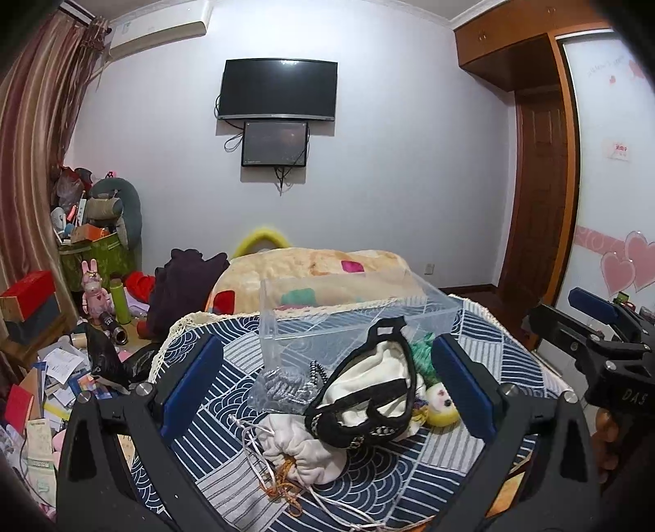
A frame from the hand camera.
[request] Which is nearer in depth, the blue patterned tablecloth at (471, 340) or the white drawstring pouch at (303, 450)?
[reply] the white drawstring pouch
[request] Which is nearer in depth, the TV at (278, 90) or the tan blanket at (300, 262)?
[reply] the tan blanket
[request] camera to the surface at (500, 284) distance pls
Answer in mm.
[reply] 2041 millimetres
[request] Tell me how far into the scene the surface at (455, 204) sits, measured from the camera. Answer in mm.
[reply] 1807 millimetres
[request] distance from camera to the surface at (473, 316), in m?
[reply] 0.369 metres
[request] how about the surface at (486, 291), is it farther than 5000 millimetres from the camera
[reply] no
